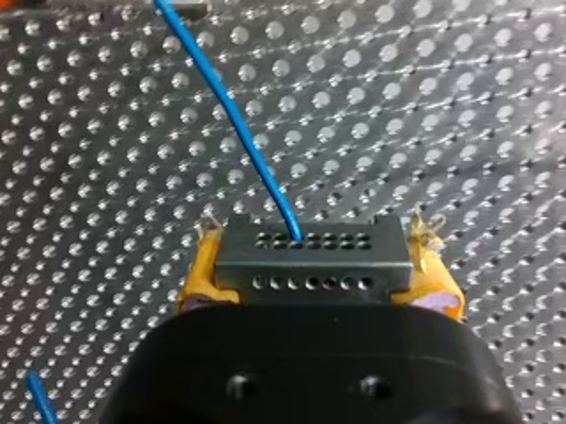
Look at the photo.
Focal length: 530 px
Estimate how far from the lens the surface at (x=379, y=119) is. Use a full sentence. -> The camera sees the surface at (x=379, y=119) at a depth of 316 mm.
Estimate how far from the lens the surface at (x=257, y=202) is. Use a full sentence. -> The camera sees the surface at (x=257, y=202) at a depth of 349 mm.
Estimate how far from the lens the surface at (x=289, y=195) is. Use a full sentence. -> The camera sees the surface at (x=289, y=195) at a depth of 343 mm.
Estimate how far from the lens the surface at (x=559, y=140) is. Use a full sentence. -> The camera sees the surface at (x=559, y=140) at a depth of 301 mm.
Estimate how far from the lens the surface at (x=512, y=115) is. Use a full sentence. -> The camera sees the surface at (x=512, y=115) at a depth of 302 mm.
Estimate how far from the lens the surface at (x=290, y=198) is. Use a full sentence. -> The camera sees the surface at (x=290, y=198) at a depth of 344 mm.
